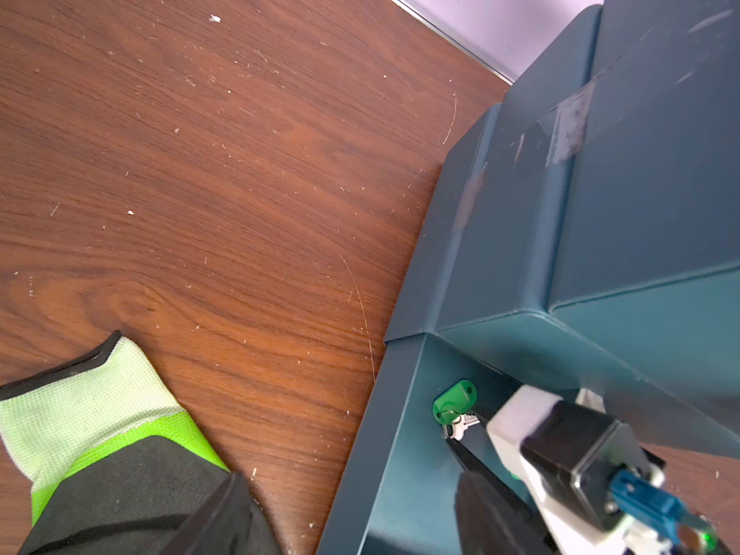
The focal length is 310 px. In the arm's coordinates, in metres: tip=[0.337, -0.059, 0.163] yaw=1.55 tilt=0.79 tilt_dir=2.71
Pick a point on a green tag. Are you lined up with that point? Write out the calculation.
Green tag: at (453, 403)
Where the gripper would land, going straight down: (274, 422)
Gap right in the picture ≈ 0.149 m
Gap up in the picture ≈ 0.010 m
Picture right, in the arm's axes = (cos(yaw), sin(yaw)) = (cos(1.55), sin(1.55)) = (0.021, 1.000)
Picture up, in the arm's axes = (-sin(yaw), cos(yaw)) = (-1.000, 0.021)
Move = gap right * picture right + gap up * picture up = 0.149 * (0.021, 1.000) + 0.010 * (-1.000, 0.021) = (-0.007, 0.149) m
Target = tip + move = (0.337, -0.059) + (-0.007, 0.149) = (0.330, 0.090) m
Distance to move = sqrt((-0.007)^2 + 0.149^2) = 0.149 m
Lined up (within 0.02 m)? 0.149 >= 0.02, so no
